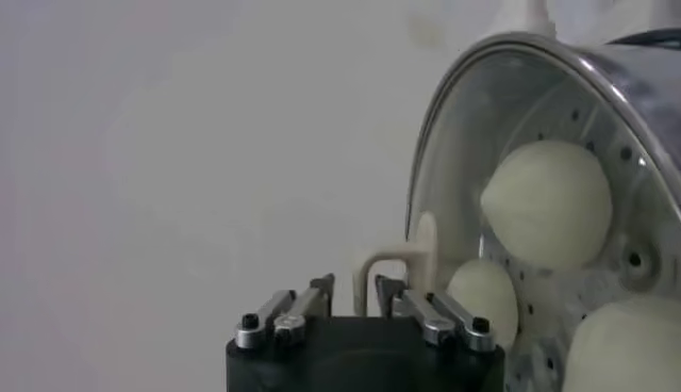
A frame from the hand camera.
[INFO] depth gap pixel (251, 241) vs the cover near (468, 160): 0.209 m.
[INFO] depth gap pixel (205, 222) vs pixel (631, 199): 0.299 m.
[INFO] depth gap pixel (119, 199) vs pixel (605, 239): 0.258 m.
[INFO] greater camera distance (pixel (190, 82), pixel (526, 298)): Pixel (190, 82).
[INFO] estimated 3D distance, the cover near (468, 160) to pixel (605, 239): 0.109 m.
